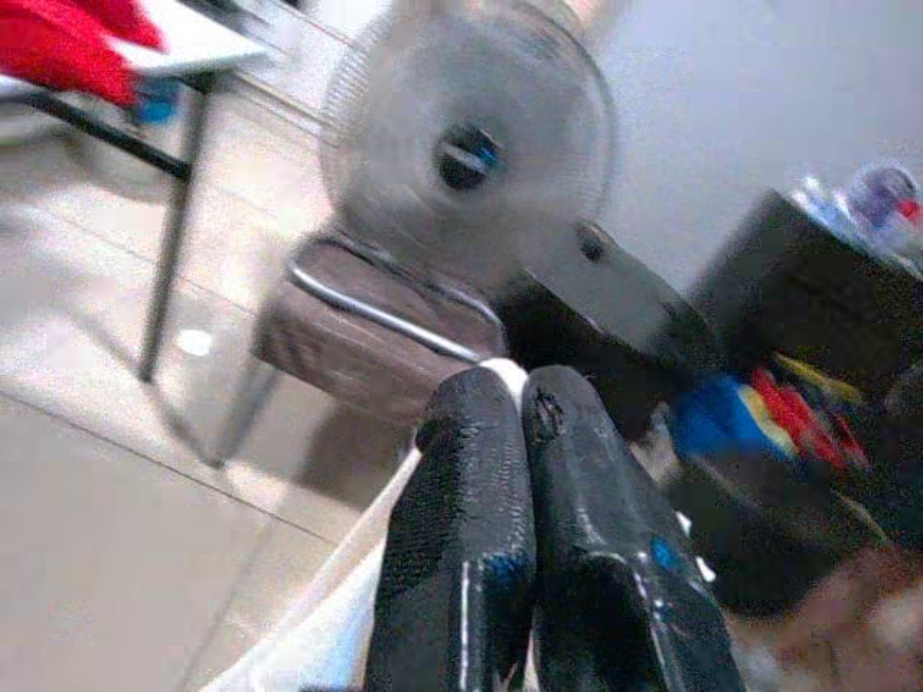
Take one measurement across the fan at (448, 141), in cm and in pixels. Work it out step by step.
Real size ≈ 47.7 cm
Endpoints: (324, 136), (613, 149)
Size in the image = √((613 - 324)² + (149 - 136)²) = 289 px
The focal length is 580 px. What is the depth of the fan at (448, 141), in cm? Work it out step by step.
Distance = focal length × real size / size in the image = 580 × 47.7 / 289 = 95.7 cm
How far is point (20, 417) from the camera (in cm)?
104.2
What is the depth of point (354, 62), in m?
0.922
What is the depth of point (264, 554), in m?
1.079
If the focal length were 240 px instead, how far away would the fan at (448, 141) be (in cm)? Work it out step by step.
Distance = focal length × real size / size in the image = 240 × 47.7 / 289 = 39.6 cm
